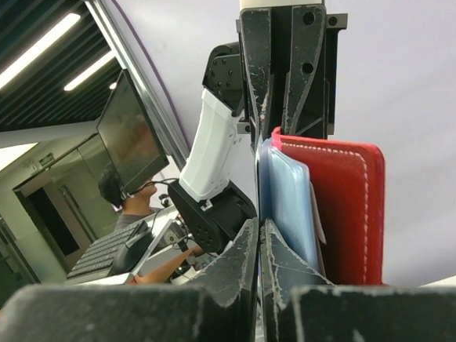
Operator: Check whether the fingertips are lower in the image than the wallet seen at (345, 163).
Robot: Yes.
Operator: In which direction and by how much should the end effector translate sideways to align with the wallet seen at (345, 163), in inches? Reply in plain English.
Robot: The horizontal offset in the image from the tool tip to the wallet seen at (345, 163) is 1.2 inches right.
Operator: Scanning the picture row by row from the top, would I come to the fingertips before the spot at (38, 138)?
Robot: No.
